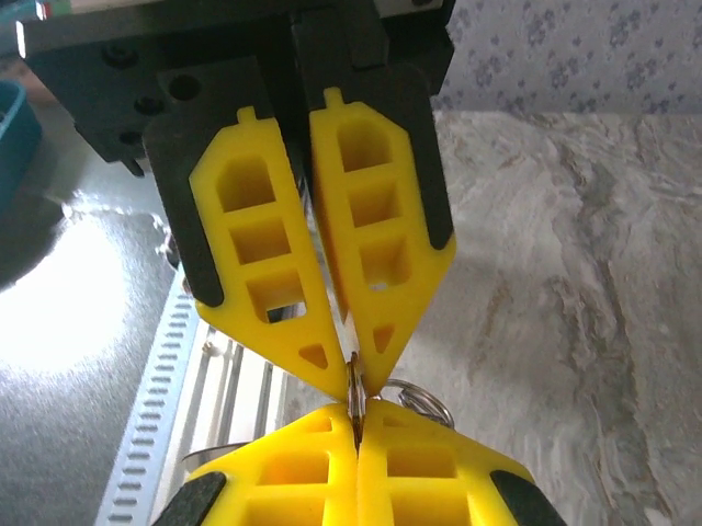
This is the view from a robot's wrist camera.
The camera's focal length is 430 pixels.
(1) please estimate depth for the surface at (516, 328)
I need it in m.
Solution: 0.414 m
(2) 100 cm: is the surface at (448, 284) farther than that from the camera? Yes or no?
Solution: no
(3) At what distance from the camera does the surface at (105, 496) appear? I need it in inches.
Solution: 12.9 in
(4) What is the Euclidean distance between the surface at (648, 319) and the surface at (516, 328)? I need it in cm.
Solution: 13.5 cm
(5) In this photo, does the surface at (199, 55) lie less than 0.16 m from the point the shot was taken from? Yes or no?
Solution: yes
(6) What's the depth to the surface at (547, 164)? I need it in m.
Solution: 0.558 m
